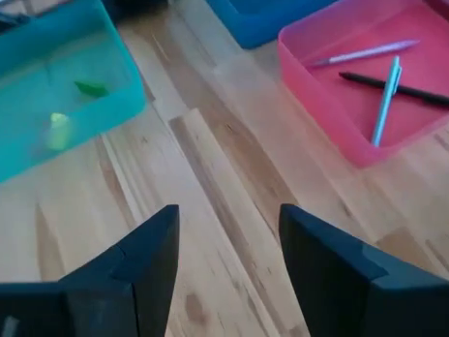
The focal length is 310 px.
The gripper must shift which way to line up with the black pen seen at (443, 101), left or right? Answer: right
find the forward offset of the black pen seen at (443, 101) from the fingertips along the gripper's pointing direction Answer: 0.282m
